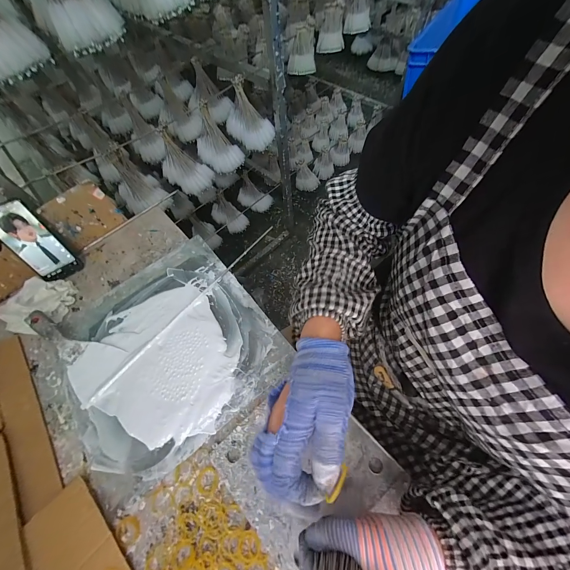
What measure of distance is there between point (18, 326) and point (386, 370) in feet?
2.241

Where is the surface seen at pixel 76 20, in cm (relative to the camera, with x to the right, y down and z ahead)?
(-34.0, -43.2, 42.3)

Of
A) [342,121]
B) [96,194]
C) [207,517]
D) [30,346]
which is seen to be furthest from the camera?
[342,121]

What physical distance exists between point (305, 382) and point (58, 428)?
17.27 inches

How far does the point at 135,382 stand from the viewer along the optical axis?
1.402 feet

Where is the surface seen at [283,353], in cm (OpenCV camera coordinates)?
(-0.2, 11.4, 43.3)

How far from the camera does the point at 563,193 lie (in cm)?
15.1

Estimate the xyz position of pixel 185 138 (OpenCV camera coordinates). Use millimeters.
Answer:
(-368, -540, 952)

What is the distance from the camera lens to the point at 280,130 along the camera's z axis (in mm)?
891

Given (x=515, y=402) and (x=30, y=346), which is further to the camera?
(x=30, y=346)

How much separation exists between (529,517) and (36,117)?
5.378 ft

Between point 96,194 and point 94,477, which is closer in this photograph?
point 94,477

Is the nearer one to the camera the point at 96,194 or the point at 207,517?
the point at 207,517

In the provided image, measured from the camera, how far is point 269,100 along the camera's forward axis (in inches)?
54.13

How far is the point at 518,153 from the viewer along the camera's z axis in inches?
6.42

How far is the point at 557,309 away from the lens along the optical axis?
0.182m

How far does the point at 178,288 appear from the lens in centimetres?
50.6

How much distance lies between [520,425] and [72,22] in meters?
0.798

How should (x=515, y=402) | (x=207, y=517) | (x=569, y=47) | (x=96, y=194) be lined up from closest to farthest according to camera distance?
(x=569, y=47) < (x=515, y=402) < (x=207, y=517) < (x=96, y=194)

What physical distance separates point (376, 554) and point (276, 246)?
3.890ft

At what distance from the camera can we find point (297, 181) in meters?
1.170

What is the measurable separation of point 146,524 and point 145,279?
38.8 cm

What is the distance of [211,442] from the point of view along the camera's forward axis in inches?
15.15
